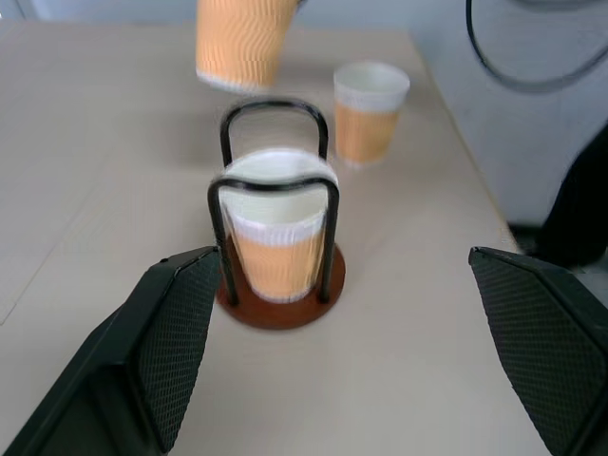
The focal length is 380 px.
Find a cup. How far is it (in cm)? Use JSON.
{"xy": [368, 138], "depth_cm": 36.3}
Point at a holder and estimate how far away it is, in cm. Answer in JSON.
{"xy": [237, 298], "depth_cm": 25.6}
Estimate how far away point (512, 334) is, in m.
0.084
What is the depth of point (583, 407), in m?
0.062
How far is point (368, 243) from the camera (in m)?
0.315
